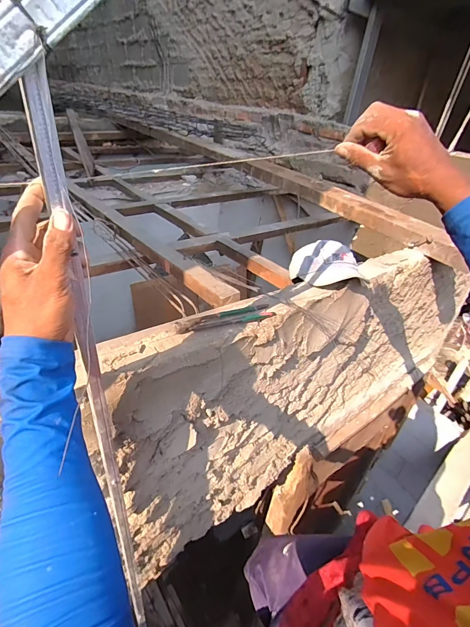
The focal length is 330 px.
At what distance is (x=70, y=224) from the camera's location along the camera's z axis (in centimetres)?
30.3

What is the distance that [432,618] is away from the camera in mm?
199

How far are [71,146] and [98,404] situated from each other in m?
2.472

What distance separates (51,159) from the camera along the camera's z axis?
0.929ft

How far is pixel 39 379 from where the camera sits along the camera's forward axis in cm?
28.6

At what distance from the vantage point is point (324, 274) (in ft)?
2.723

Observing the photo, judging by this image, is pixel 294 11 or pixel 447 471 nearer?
pixel 447 471

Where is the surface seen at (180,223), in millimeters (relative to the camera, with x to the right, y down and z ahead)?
(-236, -382, 1426)

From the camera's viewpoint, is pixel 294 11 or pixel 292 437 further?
pixel 294 11

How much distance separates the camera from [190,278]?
86.6 cm

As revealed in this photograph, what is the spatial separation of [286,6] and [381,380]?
2236 millimetres

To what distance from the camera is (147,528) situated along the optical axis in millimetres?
768

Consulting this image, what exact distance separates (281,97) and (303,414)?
2.108 m

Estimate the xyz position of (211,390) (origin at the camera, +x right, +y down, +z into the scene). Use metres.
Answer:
(-0.045, 0.149, 0.640)

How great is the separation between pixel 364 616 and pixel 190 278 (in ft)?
2.370

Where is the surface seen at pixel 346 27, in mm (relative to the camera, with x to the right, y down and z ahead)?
(587, -1514, 1796)

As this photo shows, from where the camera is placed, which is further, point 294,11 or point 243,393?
point 294,11

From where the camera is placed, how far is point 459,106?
57.65 inches

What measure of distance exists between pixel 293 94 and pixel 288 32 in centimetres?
34.0

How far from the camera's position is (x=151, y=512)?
0.747m

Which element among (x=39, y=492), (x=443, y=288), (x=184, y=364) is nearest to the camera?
(x=39, y=492)

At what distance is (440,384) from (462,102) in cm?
127.1

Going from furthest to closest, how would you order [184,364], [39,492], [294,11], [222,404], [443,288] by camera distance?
1. [294,11]
2. [443,288]
3. [222,404]
4. [184,364]
5. [39,492]
